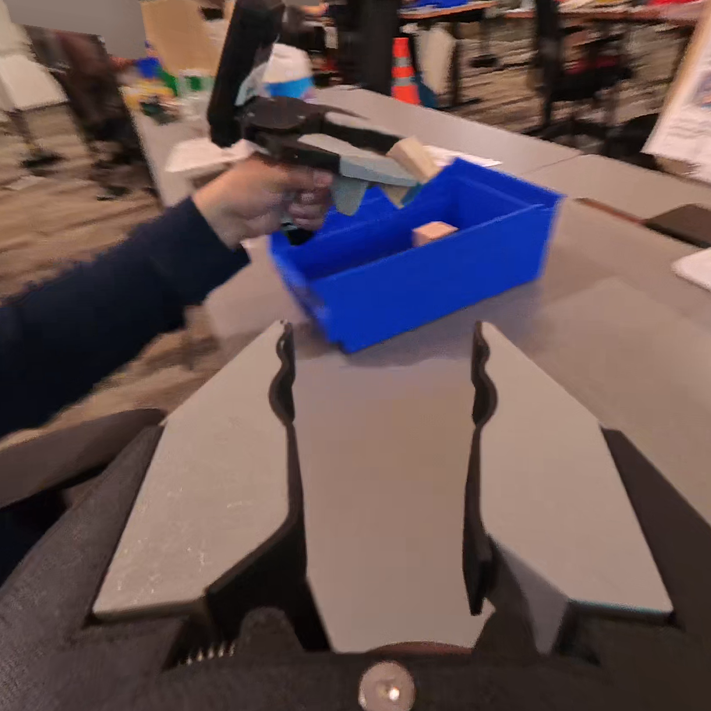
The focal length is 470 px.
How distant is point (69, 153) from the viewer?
4.981 metres

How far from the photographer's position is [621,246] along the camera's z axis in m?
0.600

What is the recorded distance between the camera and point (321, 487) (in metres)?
0.378

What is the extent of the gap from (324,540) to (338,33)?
4.742m

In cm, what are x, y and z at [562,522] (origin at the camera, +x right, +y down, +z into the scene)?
(3.3, 2.6, 7.0)

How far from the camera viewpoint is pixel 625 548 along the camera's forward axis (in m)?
0.066

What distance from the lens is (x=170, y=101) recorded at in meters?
2.279

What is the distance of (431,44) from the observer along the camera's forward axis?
4.079m

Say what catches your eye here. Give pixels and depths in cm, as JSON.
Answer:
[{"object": "desk", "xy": [673, 391], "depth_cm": 39.5}]

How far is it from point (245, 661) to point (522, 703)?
30 mm

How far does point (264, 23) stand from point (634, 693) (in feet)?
1.410

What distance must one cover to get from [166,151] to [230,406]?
149.4cm

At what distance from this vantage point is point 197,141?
1398 mm

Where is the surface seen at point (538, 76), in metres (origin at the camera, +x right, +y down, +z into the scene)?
(1.166, -1.751, 2.916)

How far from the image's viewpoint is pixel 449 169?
659mm
